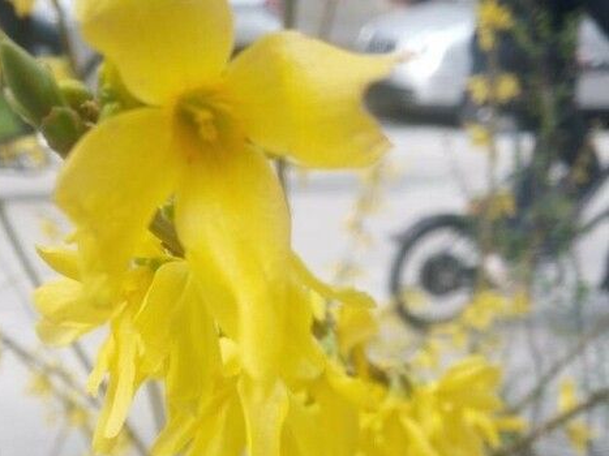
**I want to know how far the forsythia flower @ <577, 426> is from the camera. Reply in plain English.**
Along the camera's viewing axis, the forsythia flower @ <577, 426> is 0.555 meters out.

